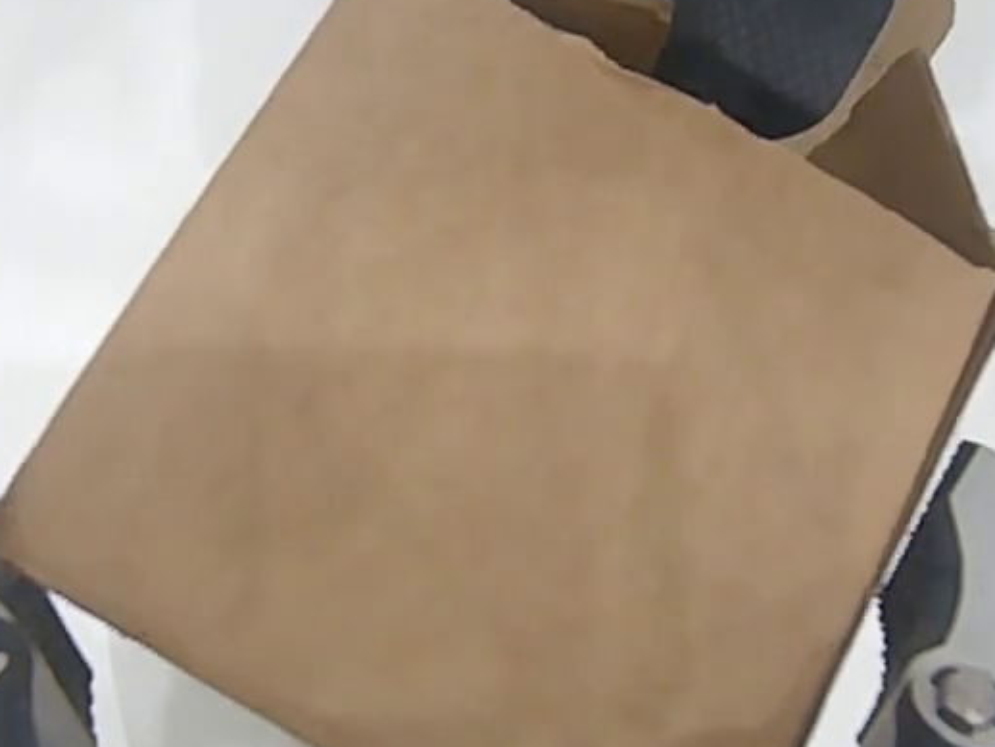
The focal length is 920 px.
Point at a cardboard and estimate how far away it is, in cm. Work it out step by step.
Pixel: (513, 431)
Edge pixels: (241, 141), (906, 522)
Size in pixels = √((906 - 241)² + (522 - 141)²) = 766 px
Actual size ≈ 8.2 cm
Distance = focal length · actual size / size in pixels = 920 · 8.2 / 766 = 9.8 cm
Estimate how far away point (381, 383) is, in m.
0.093
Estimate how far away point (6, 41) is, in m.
0.184
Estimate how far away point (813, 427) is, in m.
0.097
